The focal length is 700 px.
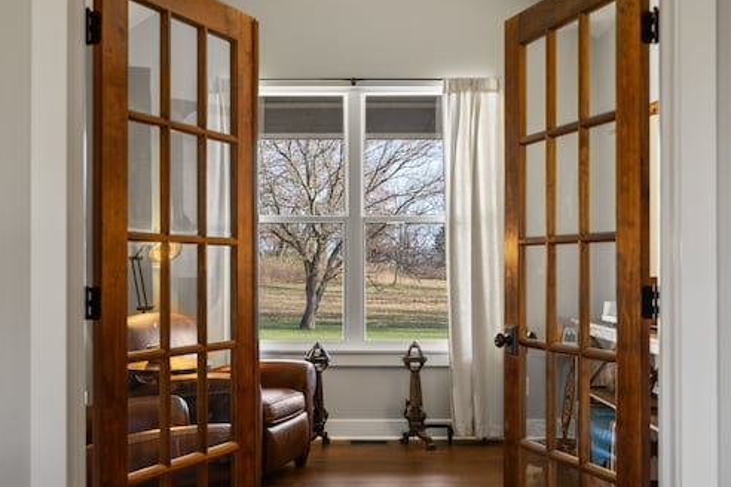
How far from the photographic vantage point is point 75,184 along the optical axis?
1.78 metres

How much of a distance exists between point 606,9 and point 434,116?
126 inches

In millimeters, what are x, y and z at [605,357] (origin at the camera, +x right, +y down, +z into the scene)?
(697, 332, 2046)

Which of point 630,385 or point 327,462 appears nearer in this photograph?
point 630,385

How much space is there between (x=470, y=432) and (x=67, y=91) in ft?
12.8

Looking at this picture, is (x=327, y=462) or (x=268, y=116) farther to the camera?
(x=268, y=116)

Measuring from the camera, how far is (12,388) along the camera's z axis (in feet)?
5.71

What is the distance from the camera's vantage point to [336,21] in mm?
5115

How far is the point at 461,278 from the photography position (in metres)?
4.97

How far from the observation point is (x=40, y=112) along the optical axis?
1752 mm

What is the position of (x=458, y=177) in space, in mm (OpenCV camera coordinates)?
(661, -470, 5013)

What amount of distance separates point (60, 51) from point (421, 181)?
3.73 metres

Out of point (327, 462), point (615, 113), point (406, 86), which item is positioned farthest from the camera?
point (406, 86)

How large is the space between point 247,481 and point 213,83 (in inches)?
51.7

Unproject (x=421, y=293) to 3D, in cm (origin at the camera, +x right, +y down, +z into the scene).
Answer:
(42, 38, 530)

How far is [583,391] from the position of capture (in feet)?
7.02

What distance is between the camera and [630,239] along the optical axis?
1.97 meters

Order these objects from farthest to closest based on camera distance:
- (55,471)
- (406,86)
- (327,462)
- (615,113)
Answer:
(406,86) > (327,462) > (615,113) > (55,471)

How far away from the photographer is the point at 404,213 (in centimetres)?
529

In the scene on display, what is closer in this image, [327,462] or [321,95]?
[327,462]

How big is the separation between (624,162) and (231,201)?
1211 millimetres

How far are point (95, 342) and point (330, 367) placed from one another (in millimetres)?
3330

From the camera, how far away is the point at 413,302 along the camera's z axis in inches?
208
